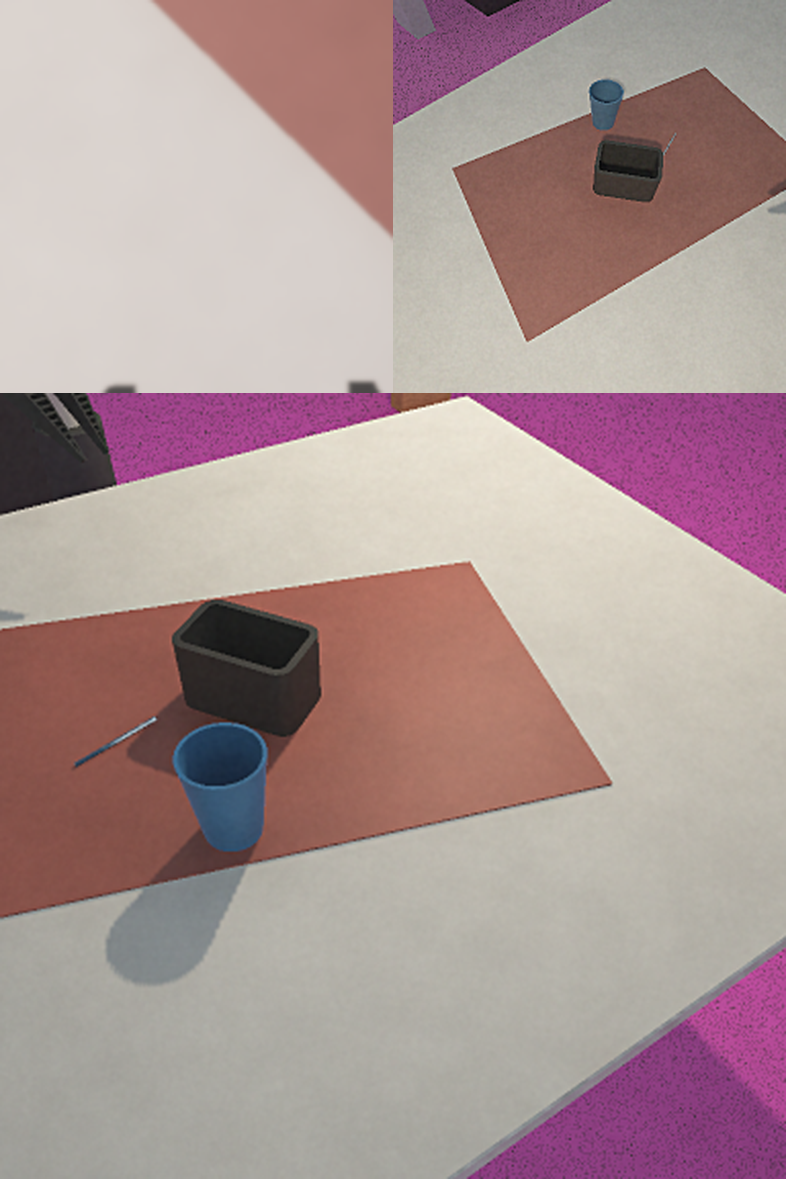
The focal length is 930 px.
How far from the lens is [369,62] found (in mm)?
278

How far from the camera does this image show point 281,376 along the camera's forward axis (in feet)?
0.85

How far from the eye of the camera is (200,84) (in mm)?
278

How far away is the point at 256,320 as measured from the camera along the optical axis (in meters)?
0.26

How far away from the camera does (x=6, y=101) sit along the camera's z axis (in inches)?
10.87
